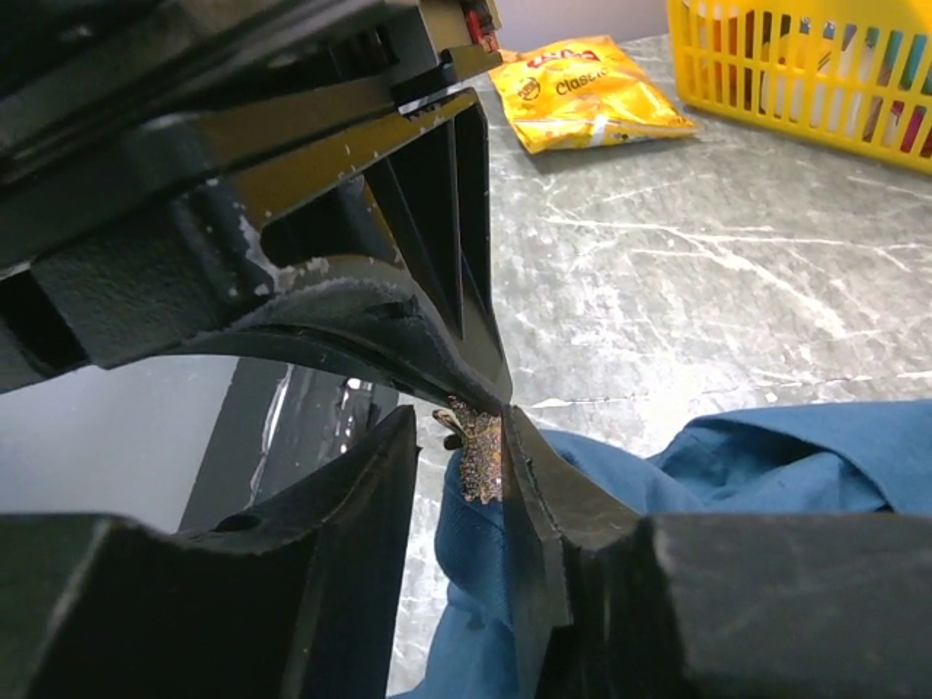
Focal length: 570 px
Aligning the TCP with the blue garment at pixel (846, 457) requires a shift to the right.
The remaining forward travel before the fingers are even with the blue garment is 2.4 inches.
